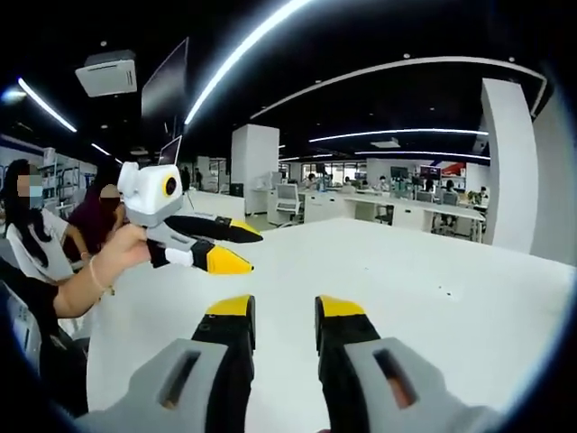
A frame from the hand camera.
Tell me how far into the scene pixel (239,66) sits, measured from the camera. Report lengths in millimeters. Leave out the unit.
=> 2256
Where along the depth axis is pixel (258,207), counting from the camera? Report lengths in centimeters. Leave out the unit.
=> 500.7
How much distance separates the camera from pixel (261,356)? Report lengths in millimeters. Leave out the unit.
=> 194
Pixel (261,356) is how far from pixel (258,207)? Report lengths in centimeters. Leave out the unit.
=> 488.8
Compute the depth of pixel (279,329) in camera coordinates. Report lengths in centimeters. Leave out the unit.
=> 24.9
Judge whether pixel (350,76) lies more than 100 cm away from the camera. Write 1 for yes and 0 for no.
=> 1
